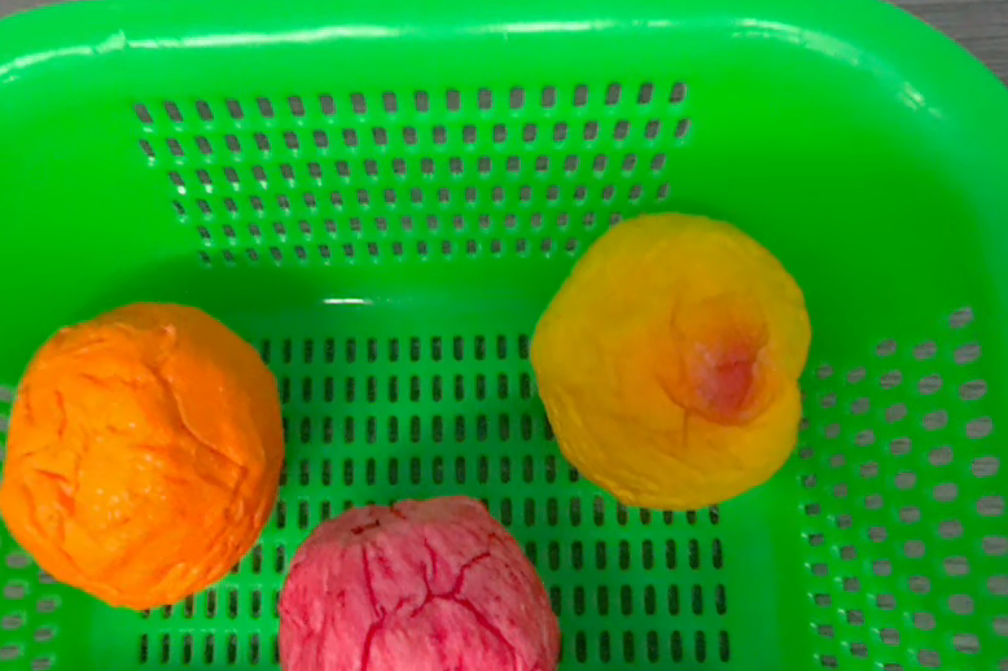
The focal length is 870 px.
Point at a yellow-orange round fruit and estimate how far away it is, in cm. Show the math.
Position in the image: (147, 402)
Opposite edges: (8, 436), (277, 475)
Size in the image = √((277 - 8)² + (475 - 436)²) = 272 px
Real size ≈ 6.4 cm
Depth = focal length × real size / size in the image = 870 × 6.4 / 272 = 20.5 cm
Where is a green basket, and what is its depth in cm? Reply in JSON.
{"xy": [345, 165], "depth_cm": 21.7}
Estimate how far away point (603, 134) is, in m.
0.205
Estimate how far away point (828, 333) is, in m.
0.223
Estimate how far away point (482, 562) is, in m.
0.194
